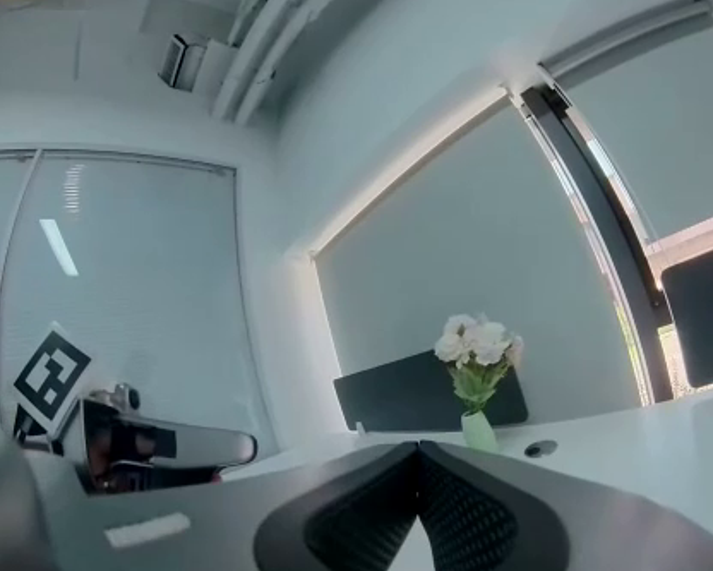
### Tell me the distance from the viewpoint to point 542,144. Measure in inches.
Looks like 23 inches.

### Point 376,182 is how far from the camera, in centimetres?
Depth: 109 centimetres.

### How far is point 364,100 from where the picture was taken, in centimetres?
Close to 102 centimetres.

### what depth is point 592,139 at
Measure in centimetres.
I'd estimate 53 centimetres.

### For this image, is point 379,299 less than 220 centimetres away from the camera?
yes

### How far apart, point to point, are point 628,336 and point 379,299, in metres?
roughly 0.88 metres

